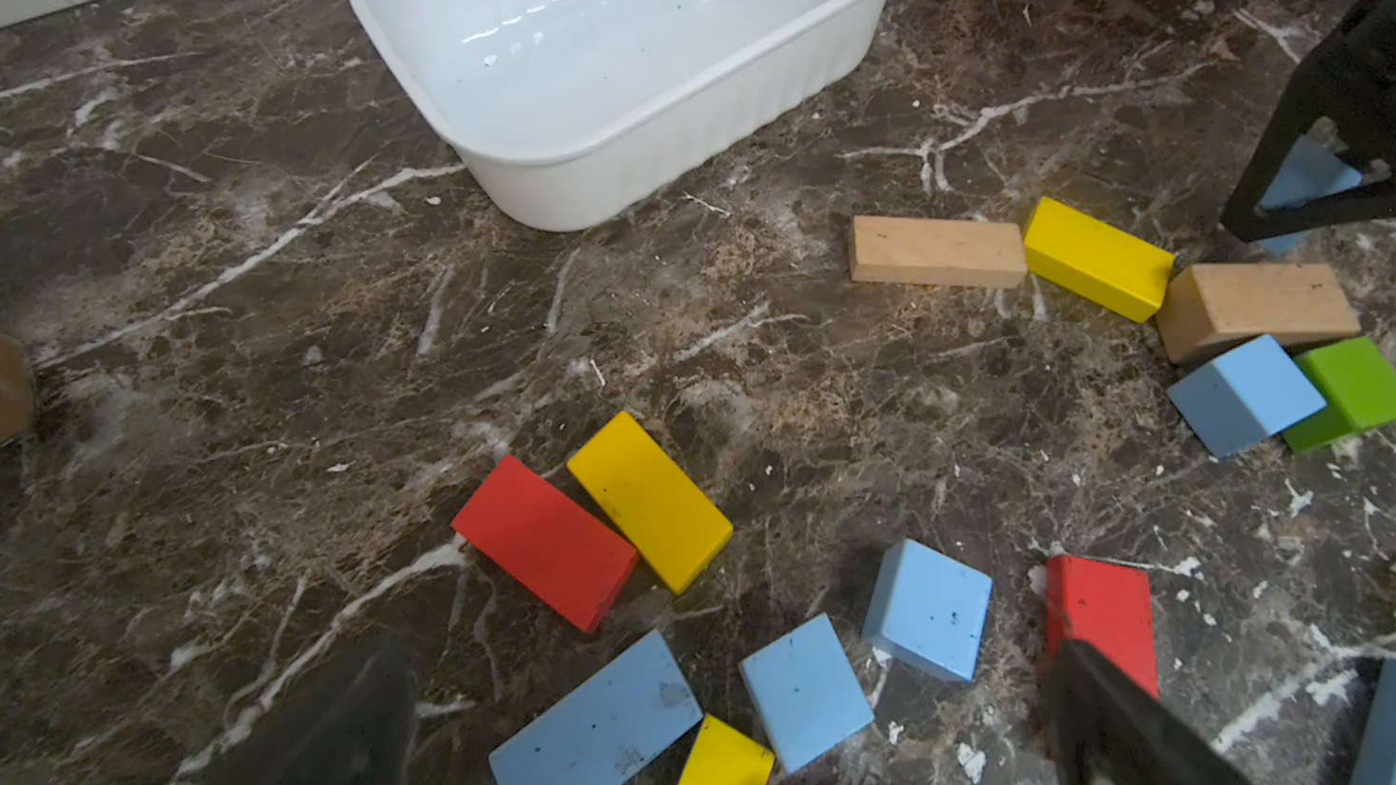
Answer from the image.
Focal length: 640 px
Between the yellow bar at (638, 485) and the white tub, the lens is nearest to the yellow bar.
A straight line from the white tub at (606, 8) to the yellow bar at (638, 485) would be 10 in long.
